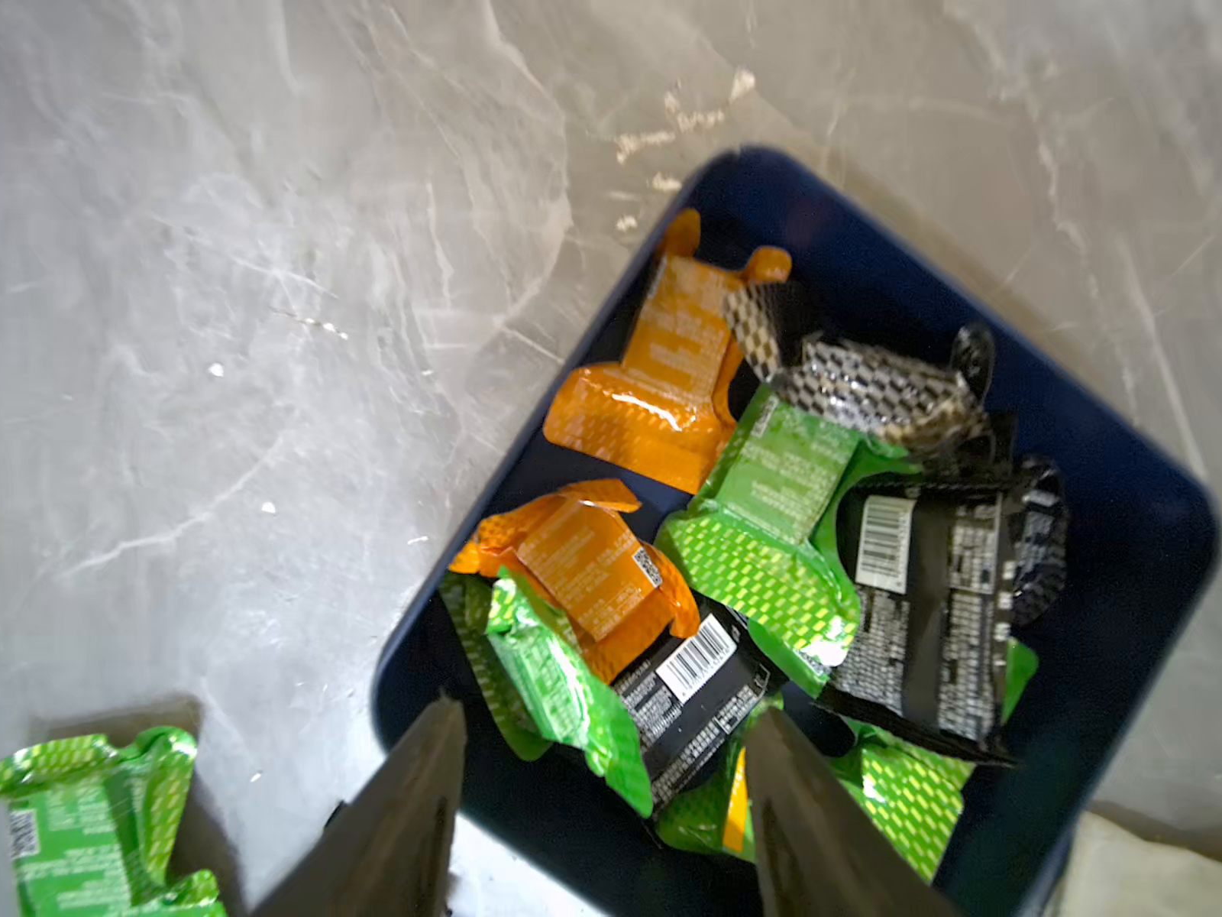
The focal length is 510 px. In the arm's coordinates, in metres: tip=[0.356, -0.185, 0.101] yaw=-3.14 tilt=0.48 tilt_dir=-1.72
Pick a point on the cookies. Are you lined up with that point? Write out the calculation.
Cookies: at (753, 510)
Where the gripper would land: (577, 606)
Gap right in the image ≈ 0.059 m
Gap up in the image ≈ 0.031 m
Image right, in the arm's axes = (cos(yaw), sin(yaw)) = (cos(-3.14), sin(-3.14)) = (-1.000, -0.002)
Image up, in the arm's axes = (-sin(yaw), cos(yaw)) = (0.002, -1.000)
Move = gap right × image right + gap up × image up = 0.059 × (-1.000, -0.002) + 0.031 × (0.002, -1.000) = (-0.059, -0.031) m
Target = tip + move = (0.356, -0.185) + (-0.059, -0.031) = (0.297, -0.216) m
Length of the move = √((-0.059)² + (-0.031)²) = 0.067 m
Lined up (within 0.02 m)? 0.067 ≥ 0.02, so no
